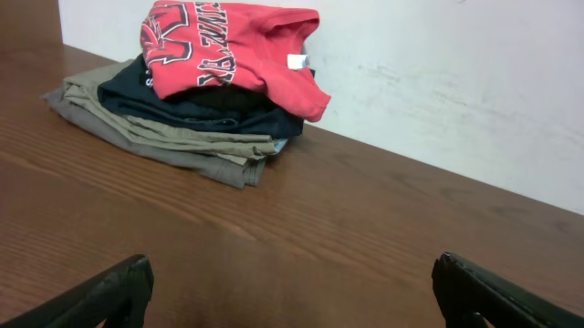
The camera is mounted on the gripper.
the khaki garment at [156, 137] lateral side relative to the gripper = Left
forward gap from the fingertips along the gripper's axis to the khaki garment at [156, 137] = 28.5 centimetres
